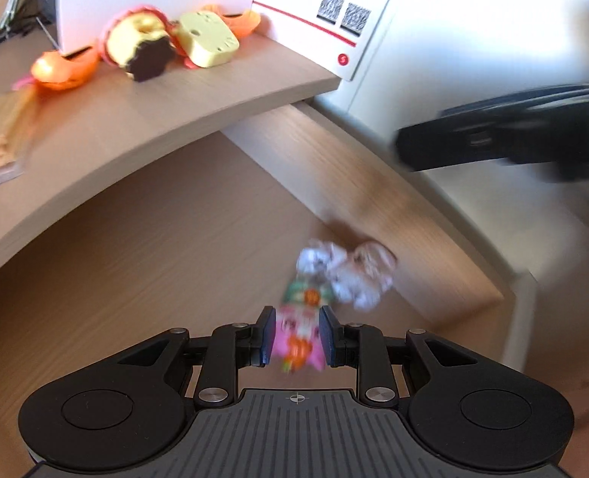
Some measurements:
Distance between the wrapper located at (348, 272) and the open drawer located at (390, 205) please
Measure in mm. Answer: 73 mm
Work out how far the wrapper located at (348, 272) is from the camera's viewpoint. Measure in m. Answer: It's about 0.249 m away.
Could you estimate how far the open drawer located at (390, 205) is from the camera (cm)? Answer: 25.1 cm.
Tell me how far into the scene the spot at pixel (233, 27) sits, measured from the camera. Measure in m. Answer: 0.209 m, roughly.
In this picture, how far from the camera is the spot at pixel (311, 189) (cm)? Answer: About 29.0 cm from the camera.
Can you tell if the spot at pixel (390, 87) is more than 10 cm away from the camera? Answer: Yes.
